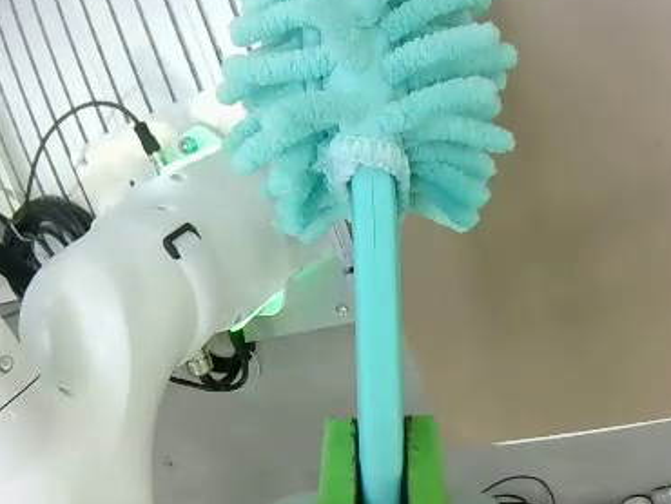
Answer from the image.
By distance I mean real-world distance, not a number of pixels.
[request] Point [68, 46] from point [597, 173], distance?
[reply] Roughly 0.536 metres in a straight line.
[request] Please tell me the depth of point [136, 276] as seen from the camera.
[reply] About 0.352 metres.
[request] I'd like to know how much farther point [29, 144] is than point [142, 423] from where the camera is.
[reply] Approximately 0.374 metres.
[request] is the camera less than 0.2 metres away from point [644, 372]
[reply] no
[request] Tell me the distance between the camera and point [554, 486].
[reply] The camera is 1.419 metres from point [554, 486].
[request] the depth at point [68, 46]?
[reply] 0.629 metres, roughly.
